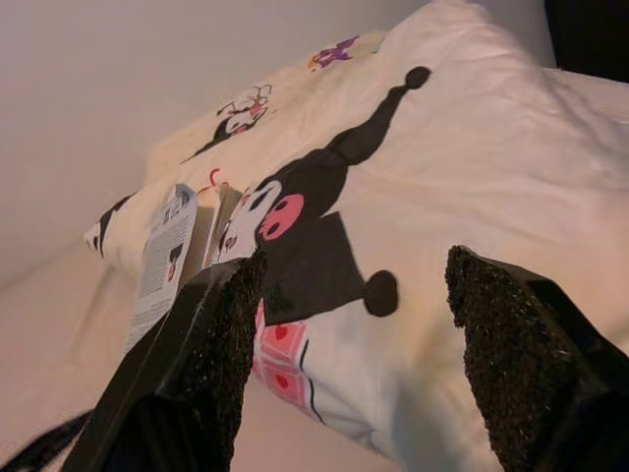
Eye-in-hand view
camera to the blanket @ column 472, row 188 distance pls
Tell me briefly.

Around 17.7 centimetres.

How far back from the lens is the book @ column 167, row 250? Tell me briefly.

38.1 centimetres, roughly.

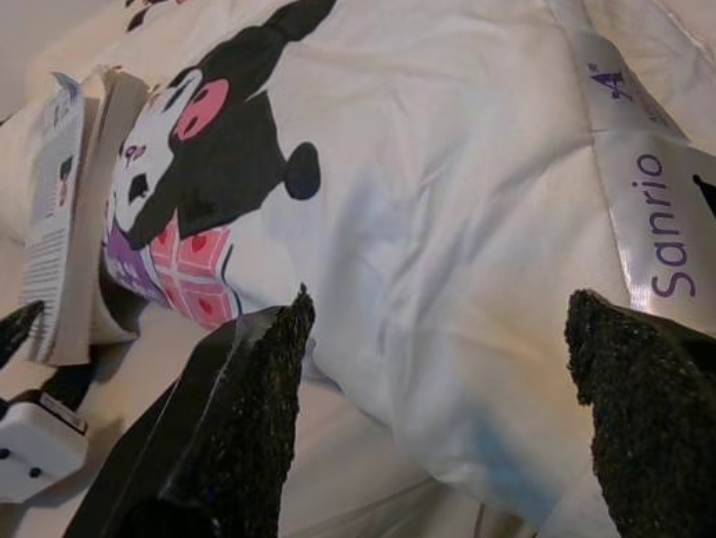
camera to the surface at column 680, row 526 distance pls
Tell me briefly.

Around 7.0 centimetres.

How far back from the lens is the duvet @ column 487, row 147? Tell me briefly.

16.6 centimetres, roughly.

